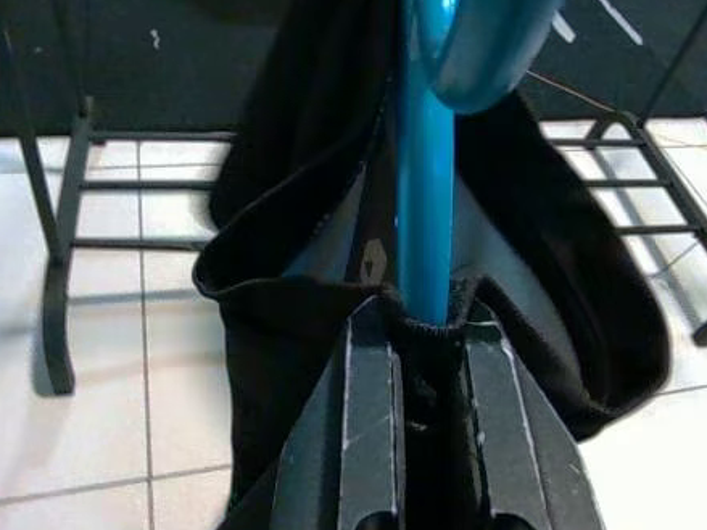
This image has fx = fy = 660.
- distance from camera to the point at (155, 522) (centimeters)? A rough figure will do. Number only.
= 77
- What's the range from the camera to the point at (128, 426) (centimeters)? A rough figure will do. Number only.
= 84
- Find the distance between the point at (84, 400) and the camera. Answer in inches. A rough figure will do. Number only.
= 33
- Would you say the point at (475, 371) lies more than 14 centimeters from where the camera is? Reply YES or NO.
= NO
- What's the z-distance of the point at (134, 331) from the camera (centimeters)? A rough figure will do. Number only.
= 91
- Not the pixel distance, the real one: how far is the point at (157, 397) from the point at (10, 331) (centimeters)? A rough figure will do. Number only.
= 22
